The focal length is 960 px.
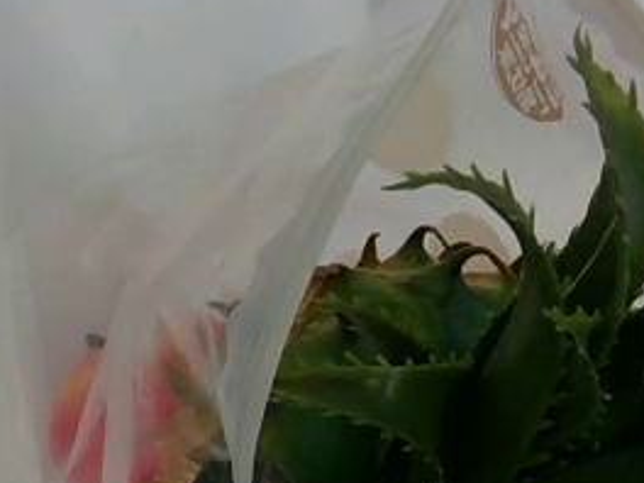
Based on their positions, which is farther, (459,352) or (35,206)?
(35,206)

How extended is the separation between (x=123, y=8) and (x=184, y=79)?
35 millimetres

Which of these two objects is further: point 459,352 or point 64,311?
point 64,311

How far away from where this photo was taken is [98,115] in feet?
1.189

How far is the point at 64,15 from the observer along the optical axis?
1.187 feet

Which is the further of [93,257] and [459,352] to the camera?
[93,257]

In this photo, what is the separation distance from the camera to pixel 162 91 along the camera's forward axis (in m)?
0.374

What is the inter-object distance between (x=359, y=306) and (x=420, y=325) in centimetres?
1.2

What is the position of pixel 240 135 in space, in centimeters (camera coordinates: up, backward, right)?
(4.1, -38.5, -3.3)

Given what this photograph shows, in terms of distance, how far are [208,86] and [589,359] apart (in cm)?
26.5

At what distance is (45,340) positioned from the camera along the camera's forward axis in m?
0.343

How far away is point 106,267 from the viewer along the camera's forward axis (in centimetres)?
35.6

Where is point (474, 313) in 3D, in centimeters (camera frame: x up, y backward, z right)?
(-1.3, -17.4, 2.7)

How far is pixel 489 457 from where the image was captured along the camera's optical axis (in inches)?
5.90

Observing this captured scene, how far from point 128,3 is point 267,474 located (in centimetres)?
27.8

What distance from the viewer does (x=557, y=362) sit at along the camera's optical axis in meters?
0.143

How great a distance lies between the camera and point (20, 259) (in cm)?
34.3
